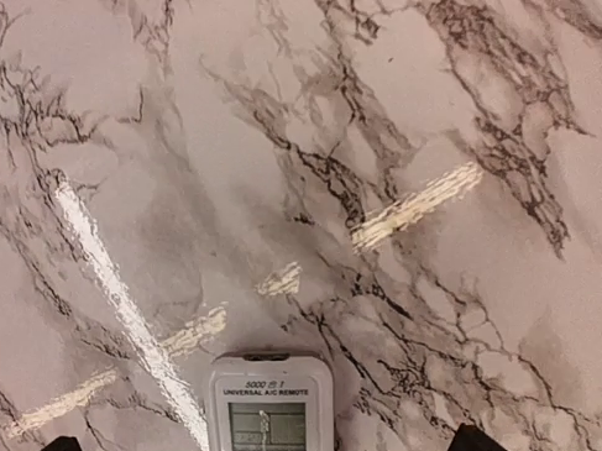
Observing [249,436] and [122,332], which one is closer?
[249,436]

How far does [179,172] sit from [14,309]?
11.2 cm

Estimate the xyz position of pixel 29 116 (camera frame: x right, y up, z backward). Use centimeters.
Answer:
(-13.3, 5.6, -17.6)

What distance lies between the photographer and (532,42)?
16.4 cm

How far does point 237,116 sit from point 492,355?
0.481 ft

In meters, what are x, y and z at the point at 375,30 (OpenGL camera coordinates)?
(0.033, 0.083, -0.168)

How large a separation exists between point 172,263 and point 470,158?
5.16 inches

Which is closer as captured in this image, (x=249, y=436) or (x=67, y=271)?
(x=249, y=436)

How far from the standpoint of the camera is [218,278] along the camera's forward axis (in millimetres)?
171

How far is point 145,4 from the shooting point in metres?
0.174

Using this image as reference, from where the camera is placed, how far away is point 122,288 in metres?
0.173

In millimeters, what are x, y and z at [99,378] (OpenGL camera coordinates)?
(-93, -71, -173)

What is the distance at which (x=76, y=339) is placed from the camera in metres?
0.174

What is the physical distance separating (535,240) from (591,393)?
0.270 ft

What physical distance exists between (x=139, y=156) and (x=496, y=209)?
0.500ft

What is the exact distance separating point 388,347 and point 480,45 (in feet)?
0.444

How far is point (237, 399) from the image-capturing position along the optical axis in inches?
5.80

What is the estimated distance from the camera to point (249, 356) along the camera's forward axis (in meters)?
0.155

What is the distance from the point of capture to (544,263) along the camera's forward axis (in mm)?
163

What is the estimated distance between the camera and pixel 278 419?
146 mm
